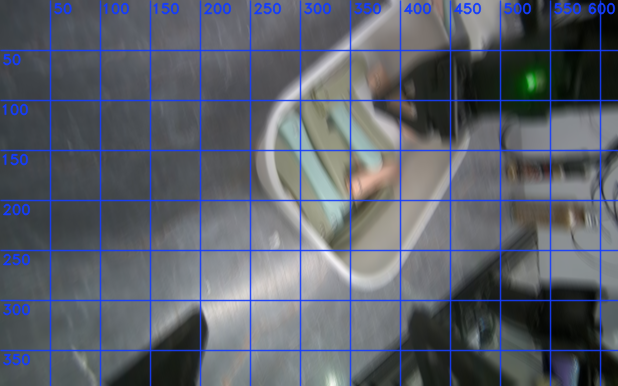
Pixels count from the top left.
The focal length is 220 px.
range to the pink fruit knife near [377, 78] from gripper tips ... 246 mm
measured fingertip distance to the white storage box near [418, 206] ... 169 mm
